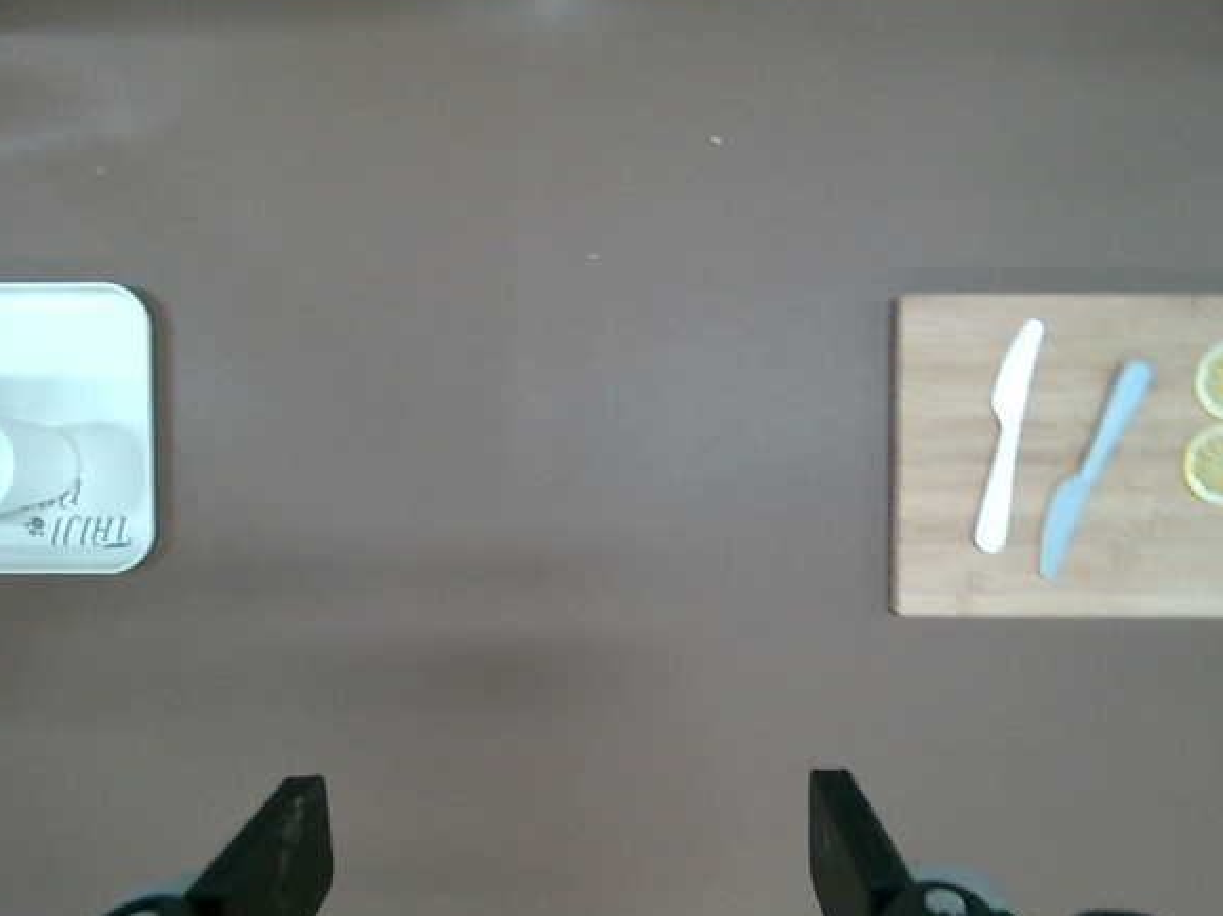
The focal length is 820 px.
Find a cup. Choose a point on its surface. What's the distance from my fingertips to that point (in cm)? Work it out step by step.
Where the fingertips would meet: pixel (570, 786), depth ≈ 16.4 cm
Cup: pixel (3, 464), depth ≈ 54.1 cm
Ahead = object depth − fingertip depth = 54.1 − 16.4 = 37.7 cm
Right of the fingertips ≈ -40.6 cm
Down from the fingertips ≈ -7.7 cm
Distance = √(ahead² + right² + down²) = √(37.7² + (-40.6)² + (-7.7)²) = 55.9 cm
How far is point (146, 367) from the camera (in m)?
0.62
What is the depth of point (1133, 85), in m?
0.61
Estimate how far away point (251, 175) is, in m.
0.61
